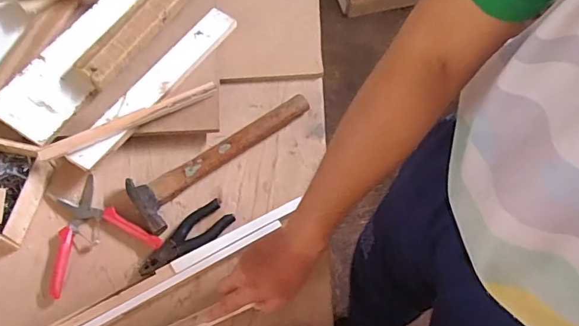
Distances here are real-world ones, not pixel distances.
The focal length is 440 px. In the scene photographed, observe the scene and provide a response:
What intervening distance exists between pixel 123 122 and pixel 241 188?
0.195 m

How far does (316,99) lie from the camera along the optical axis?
2.411ft

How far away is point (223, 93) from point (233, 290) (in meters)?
0.337

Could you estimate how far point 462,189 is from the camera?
0.422m

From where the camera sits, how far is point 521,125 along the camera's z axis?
342 millimetres

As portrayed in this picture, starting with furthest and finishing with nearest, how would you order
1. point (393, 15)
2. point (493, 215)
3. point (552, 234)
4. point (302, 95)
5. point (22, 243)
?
point (393, 15) > point (302, 95) > point (22, 243) > point (493, 215) > point (552, 234)

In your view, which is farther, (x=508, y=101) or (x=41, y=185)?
(x=41, y=185)

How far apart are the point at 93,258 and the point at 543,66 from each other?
546 mm

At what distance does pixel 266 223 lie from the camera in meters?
0.608

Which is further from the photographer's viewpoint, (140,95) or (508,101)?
(140,95)

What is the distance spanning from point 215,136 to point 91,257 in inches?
10.04

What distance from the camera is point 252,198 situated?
0.641 meters

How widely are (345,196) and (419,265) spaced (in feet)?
0.619

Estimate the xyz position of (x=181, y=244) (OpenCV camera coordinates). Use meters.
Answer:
(-0.150, 0.112, 0.589)

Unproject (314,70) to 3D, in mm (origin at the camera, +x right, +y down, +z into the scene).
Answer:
(36, -152, 752)

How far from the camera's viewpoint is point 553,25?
27.5 centimetres

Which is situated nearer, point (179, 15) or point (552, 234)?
point (552, 234)

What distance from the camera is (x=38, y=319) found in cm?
54.4

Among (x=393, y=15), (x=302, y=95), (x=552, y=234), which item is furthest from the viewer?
(x=393, y=15)

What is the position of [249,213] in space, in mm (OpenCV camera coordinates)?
(-60, 72, 623)

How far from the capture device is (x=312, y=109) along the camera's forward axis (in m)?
0.725

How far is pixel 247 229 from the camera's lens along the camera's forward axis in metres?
0.599

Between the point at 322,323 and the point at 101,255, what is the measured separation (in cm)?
31.3
